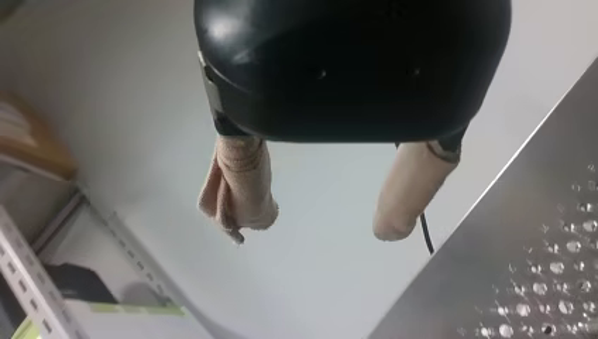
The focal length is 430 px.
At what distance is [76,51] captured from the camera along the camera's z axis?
1.593m

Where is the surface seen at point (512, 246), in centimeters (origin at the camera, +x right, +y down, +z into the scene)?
(16.1, 4.9, 33.1)

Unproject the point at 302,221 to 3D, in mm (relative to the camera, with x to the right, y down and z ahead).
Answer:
(-4, 102, 1141)

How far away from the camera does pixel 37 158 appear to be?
1.227m

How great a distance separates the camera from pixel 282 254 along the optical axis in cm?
113.2

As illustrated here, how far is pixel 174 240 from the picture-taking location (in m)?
1.234

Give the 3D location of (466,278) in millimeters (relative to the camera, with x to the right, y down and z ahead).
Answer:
(126, 75, 334)

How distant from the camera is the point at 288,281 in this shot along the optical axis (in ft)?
3.639

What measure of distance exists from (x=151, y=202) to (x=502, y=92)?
100.8cm

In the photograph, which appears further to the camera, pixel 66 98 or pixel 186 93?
pixel 66 98

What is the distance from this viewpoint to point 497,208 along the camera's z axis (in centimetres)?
34.4

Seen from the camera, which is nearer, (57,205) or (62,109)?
(57,205)

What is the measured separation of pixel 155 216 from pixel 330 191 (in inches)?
20.98

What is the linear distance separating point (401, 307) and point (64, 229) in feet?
4.312

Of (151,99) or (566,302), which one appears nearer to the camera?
(566,302)

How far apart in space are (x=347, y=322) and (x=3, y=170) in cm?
98.7

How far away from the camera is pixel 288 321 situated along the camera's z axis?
1082mm

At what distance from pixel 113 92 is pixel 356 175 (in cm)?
90.2

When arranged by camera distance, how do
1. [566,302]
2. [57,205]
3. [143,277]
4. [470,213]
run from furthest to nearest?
[57,205]
[143,277]
[470,213]
[566,302]

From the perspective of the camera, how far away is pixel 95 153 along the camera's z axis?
1.399 meters

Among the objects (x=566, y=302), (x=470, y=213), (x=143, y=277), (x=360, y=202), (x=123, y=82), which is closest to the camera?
(x=566, y=302)

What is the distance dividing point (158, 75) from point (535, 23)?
1.118 meters

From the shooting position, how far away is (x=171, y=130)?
1.349 metres
